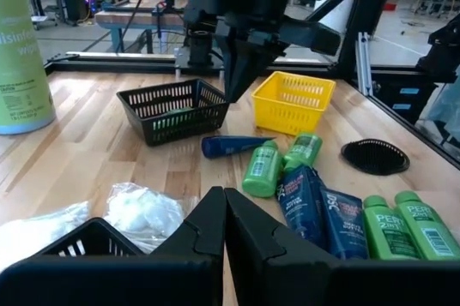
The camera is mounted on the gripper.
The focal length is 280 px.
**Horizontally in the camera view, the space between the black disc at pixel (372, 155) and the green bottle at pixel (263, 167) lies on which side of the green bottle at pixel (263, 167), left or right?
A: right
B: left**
A

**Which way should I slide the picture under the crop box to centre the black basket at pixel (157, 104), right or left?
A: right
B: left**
A

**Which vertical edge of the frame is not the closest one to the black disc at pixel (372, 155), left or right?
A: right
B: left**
B

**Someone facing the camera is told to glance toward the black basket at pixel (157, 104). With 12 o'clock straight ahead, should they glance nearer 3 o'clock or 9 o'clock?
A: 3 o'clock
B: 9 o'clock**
A

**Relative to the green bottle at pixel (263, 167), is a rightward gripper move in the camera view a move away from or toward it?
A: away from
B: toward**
B

